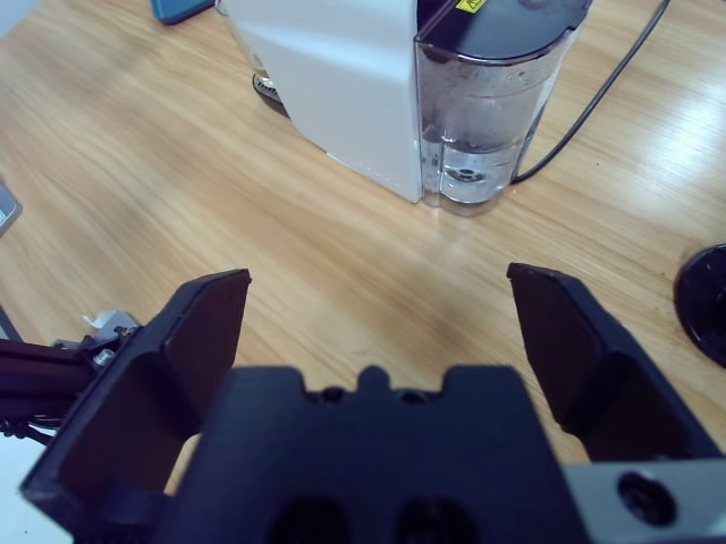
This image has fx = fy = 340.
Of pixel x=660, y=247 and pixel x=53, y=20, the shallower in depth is pixel x=660, y=247.
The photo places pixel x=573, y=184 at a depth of 0.322 m.
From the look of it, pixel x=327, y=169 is 0.376 m from the camera.
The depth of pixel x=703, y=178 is 0.302 m.
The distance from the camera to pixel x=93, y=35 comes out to 0.542 m.
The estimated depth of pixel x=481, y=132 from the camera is 0.227 m.
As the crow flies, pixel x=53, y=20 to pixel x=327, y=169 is 0.694 m.
